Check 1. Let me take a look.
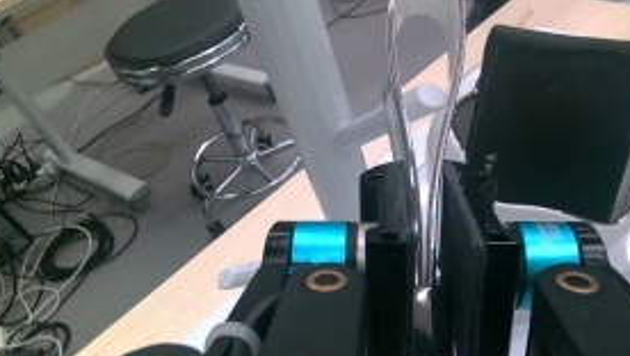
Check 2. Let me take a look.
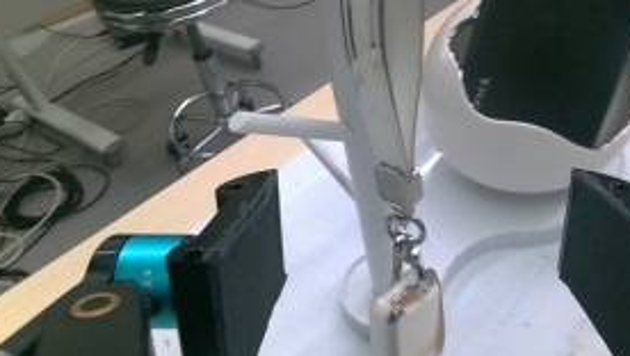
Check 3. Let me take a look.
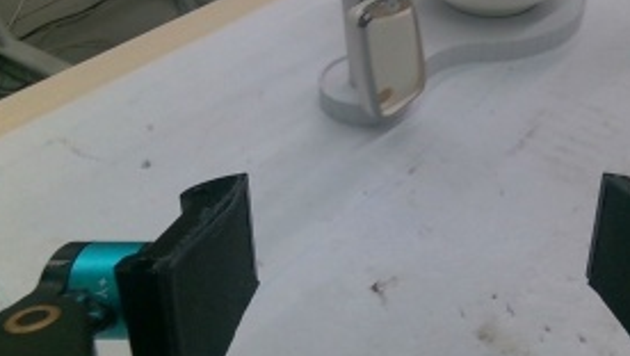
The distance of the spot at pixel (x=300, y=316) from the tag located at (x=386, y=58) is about 124mm.
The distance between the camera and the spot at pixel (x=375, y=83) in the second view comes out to 169mm.
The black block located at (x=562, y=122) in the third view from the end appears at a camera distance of 253mm.
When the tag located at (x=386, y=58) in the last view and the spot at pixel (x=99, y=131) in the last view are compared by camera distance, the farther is the spot at pixel (x=99, y=131) in the last view.
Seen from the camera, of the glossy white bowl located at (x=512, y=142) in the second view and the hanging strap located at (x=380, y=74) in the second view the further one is the glossy white bowl.
